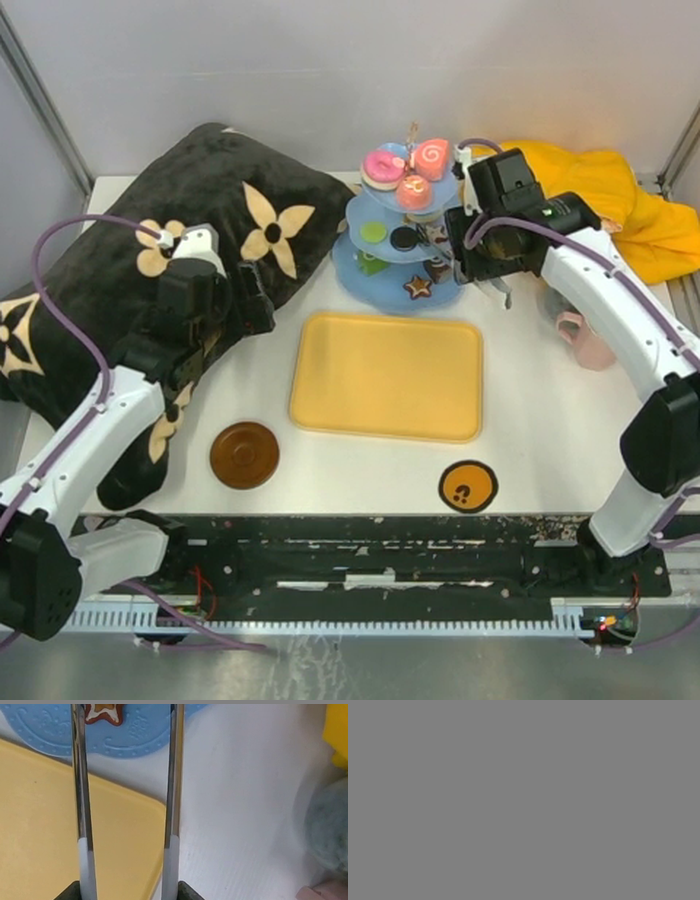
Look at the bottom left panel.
Prompt: Along the approach direction, how far is the star biscuit @ 105,709 past the fingertips?
a: 3.2 inches
b: 8.1 inches
c: 2.0 inches
d: 5.1 inches
Response: b

Prompt: Is the closest approach of the TCP's axis to the star biscuit @ 105,709 within 2 inches?
a: No
b: Yes
Response: b

